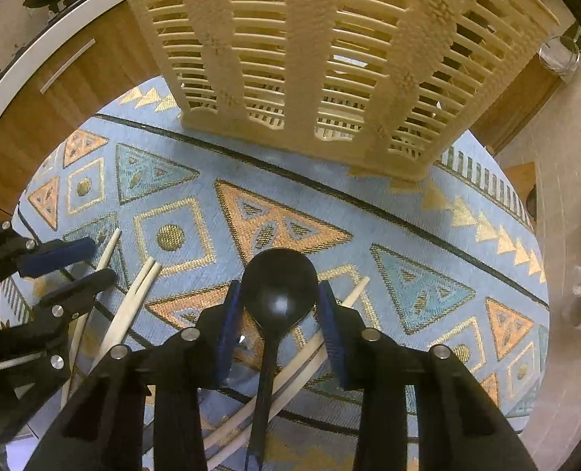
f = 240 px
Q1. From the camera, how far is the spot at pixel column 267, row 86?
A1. ~4 in

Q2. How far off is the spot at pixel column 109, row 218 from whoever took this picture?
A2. ~5 in

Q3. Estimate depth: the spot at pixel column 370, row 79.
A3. ~3 in

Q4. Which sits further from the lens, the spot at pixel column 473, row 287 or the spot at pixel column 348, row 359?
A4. the spot at pixel column 473, row 287

